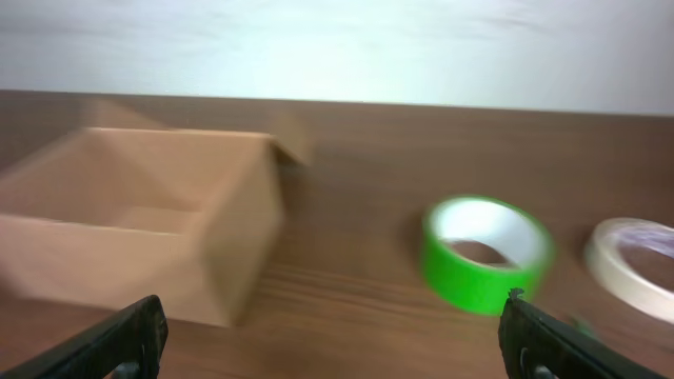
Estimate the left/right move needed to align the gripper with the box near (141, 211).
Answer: left 22.3 cm
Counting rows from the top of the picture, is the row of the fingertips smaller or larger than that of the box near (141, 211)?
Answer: larger
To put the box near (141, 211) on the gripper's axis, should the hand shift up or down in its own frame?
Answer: down
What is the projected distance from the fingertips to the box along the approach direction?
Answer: 27.1 cm
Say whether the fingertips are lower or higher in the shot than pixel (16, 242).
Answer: lower
